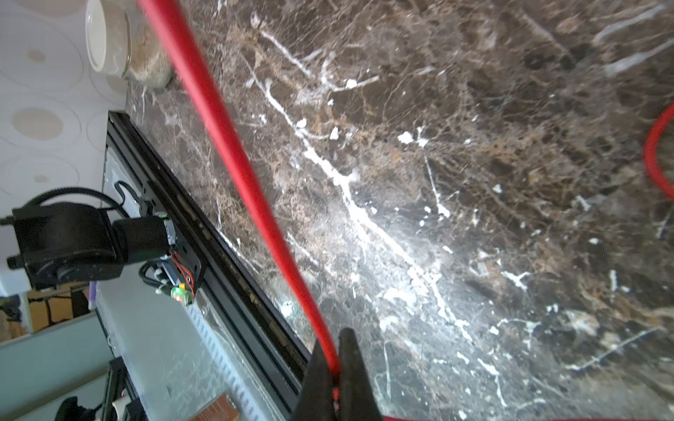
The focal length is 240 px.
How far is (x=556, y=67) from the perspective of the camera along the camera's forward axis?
129 mm

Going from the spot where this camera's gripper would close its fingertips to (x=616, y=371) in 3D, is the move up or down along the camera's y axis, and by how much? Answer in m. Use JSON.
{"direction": "down", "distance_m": 0.033}

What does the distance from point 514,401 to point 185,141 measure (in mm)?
437

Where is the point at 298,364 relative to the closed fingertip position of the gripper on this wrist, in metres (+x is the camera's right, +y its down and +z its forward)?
(-0.042, 0.117, 0.175)

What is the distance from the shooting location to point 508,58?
0.139m

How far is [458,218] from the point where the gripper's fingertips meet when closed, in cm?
11.7

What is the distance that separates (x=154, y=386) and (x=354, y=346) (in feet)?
2.101

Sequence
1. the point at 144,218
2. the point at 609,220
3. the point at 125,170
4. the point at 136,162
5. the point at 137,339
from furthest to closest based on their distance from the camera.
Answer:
the point at 137,339 → the point at 125,170 → the point at 136,162 → the point at 144,218 → the point at 609,220

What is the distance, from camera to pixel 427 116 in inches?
6.53

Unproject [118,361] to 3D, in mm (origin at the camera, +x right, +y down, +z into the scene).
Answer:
(-545, 359, 590)

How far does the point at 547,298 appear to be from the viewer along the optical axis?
14.0cm

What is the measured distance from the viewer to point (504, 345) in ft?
0.507

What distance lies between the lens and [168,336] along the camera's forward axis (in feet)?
1.415

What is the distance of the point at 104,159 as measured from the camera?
529mm

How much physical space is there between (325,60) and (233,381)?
1.277 feet

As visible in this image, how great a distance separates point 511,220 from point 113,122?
670 mm

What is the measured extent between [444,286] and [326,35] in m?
0.212

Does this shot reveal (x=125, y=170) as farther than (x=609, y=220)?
Yes

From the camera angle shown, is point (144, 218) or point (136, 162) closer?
point (144, 218)

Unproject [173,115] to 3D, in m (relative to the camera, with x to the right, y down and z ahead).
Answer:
(-0.243, -0.129, 0.353)

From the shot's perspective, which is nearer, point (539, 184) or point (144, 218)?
point (539, 184)

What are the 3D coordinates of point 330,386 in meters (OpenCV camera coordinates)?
(-0.002, 0.047, 0.066)

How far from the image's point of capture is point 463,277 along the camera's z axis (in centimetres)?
16.4

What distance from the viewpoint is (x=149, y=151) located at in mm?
412

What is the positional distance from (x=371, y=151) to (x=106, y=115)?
601 millimetres

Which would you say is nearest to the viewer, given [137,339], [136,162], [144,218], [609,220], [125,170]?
[609,220]

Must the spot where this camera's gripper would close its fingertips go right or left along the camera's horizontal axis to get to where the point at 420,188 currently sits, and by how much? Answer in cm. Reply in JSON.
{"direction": "right", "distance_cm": 6.2}
